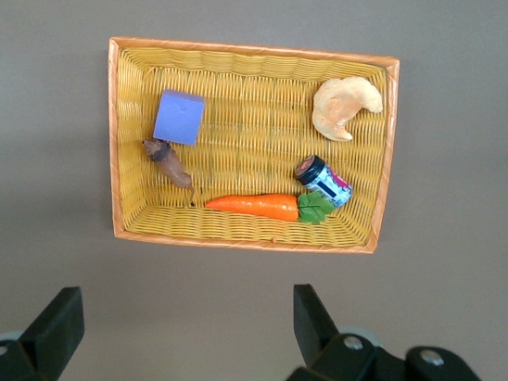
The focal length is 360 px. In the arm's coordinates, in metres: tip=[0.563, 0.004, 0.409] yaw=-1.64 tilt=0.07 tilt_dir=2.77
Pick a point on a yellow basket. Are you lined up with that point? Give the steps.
Yellow basket: at (258, 131)
Where the gripper would land: (209, 150)
Error right in the picture: about 0.075 m
Error up in the picture: about 0.028 m
Picture right, in the arm's axes = (cos(yaw), sin(yaw)) = (cos(-1.64), sin(-1.64)) = (-0.069, -0.998)
Picture up, in the arm's axes = (-sin(yaw), cos(yaw)) = (0.998, -0.069)
Move = error right * picture right + error up * picture up = 0.075 * (-0.069, -0.998) + 0.028 * (0.998, -0.069) = (0.023, -0.077) m
Goal = tip + move = (0.563, 0.004) + (0.023, -0.077) = (0.586, -0.073) m
Distance to move = sqrt(0.023^2 + (-0.077)^2) = 0.080 m
Lined up (within 0.02 m)? 0.080 >= 0.02, so no
